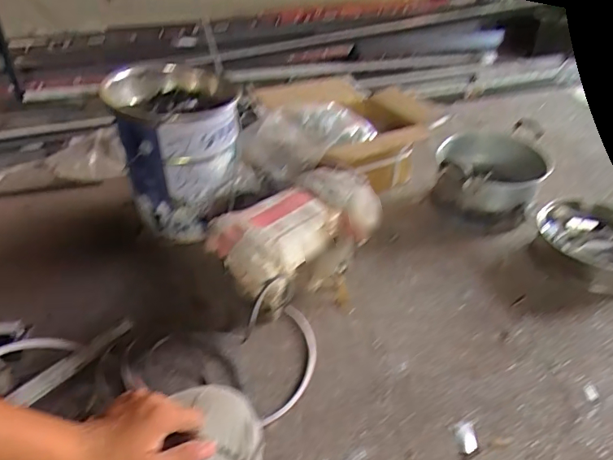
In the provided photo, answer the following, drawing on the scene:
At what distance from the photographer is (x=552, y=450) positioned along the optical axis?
0.825 m

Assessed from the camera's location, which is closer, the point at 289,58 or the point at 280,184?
the point at 280,184

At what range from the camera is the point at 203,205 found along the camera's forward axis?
1194 mm

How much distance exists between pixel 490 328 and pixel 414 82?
1.583m

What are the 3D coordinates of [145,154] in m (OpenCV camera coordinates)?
(-0.373, -0.176, 1.110)

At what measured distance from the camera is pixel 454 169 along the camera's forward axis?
47.52 inches

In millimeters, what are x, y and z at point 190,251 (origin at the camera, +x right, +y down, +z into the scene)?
(-296, 55, 1227)

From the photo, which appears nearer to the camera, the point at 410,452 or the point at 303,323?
the point at 410,452

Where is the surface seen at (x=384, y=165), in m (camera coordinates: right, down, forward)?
(0.230, -0.190, 1.409)

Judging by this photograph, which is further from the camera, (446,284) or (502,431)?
(446,284)

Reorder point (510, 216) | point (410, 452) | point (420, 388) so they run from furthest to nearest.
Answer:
1. point (510, 216)
2. point (420, 388)
3. point (410, 452)

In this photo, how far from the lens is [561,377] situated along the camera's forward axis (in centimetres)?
94.0

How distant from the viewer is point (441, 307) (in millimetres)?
1092

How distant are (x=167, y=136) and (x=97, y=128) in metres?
0.854

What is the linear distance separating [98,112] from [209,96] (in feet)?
2.641

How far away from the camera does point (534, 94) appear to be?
2.068 meters

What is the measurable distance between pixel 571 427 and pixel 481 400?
15.5 cm

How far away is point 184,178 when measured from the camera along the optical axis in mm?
1144

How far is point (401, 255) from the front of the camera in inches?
48.97

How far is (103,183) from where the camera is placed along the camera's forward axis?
1.459m

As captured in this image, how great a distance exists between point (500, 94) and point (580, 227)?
40.97 inches

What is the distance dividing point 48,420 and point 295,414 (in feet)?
1.649

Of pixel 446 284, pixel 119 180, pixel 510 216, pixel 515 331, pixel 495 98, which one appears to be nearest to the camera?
pixel 515 331
